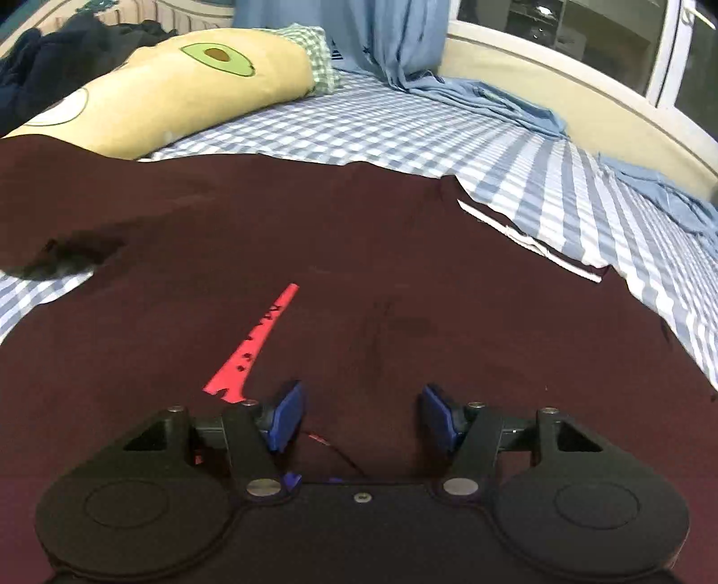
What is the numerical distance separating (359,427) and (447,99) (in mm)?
1000

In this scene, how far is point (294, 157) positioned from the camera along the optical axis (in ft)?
1.284

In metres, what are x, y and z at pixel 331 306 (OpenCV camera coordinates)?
(-0.021, -0.003, 0.209)

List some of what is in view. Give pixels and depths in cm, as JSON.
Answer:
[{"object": "white-edged neckline", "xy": [530, 243], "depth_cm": 31.5}, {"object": "red lettering", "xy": [251, 346], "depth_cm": 17.8}, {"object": "blue-and-white checked bed sheet", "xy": [404, 130], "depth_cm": 53.7}]

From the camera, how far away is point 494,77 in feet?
2.885

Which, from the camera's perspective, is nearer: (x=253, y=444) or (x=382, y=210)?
(x=253, y=444)

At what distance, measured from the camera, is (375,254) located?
9.88 inches

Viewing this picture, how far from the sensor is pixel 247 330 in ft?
0.606

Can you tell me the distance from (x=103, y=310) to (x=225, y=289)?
3.33 inches

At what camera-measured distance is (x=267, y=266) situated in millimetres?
222

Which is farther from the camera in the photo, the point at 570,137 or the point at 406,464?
the point at 570,137

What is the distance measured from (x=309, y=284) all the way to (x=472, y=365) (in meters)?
0.117

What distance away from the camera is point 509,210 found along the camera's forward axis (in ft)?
1.193

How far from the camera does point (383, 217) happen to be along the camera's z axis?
287 millimetres

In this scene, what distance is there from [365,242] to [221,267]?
11.1 centimetres

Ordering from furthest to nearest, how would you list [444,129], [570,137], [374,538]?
[570,137] → [444,129] → [374,538]

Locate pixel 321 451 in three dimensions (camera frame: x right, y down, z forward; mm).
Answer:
(-20, 66, 146)

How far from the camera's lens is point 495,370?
19.6 centimetres
